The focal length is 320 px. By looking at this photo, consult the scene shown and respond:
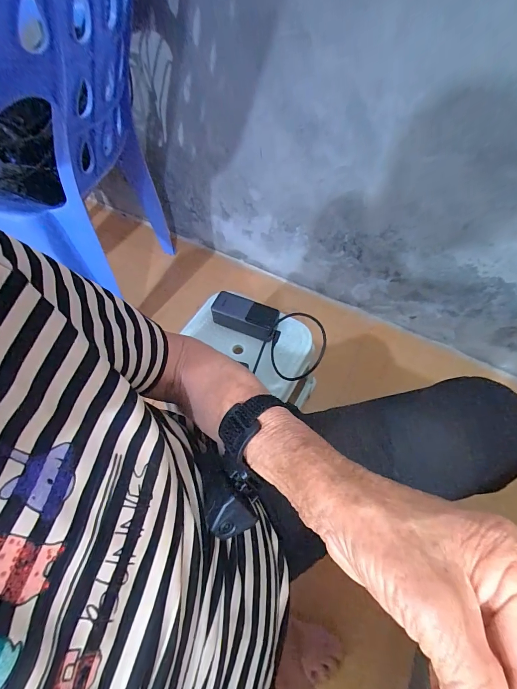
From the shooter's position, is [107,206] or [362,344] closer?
[362,344]

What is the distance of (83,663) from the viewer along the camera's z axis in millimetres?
158

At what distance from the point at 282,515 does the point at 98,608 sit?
0.201m

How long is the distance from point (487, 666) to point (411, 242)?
82.5 cm

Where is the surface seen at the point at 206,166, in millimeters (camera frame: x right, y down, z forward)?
(-150, -515, 933)

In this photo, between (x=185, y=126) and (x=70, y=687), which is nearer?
(x=70, y=687)

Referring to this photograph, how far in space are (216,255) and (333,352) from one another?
53.8 cm

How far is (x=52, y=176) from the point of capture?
22.96 inches

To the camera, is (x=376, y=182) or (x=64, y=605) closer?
(x=64, y=605)

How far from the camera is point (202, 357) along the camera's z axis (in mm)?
312

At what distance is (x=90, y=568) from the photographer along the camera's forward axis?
0.553ft

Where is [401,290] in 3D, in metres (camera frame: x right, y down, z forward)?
(0.400, -0.151, 0.905)

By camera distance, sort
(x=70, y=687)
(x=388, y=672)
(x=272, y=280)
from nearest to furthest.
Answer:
(x=70, y=687), (x=388, y=672), (x=272, y=280)

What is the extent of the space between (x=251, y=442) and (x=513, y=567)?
147 millimetres

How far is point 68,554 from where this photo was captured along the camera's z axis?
6.45 inches

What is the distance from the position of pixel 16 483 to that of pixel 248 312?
49.5cm

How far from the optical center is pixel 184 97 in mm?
791

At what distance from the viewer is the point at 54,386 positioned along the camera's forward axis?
0.583 feet

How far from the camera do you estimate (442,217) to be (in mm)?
724

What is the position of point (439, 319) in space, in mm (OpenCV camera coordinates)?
(514, -72, 920)

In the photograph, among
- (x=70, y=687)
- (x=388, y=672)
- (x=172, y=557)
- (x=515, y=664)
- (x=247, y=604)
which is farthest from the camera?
(x=388, y=672)

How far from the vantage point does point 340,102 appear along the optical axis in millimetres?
711

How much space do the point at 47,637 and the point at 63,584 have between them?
20 mm
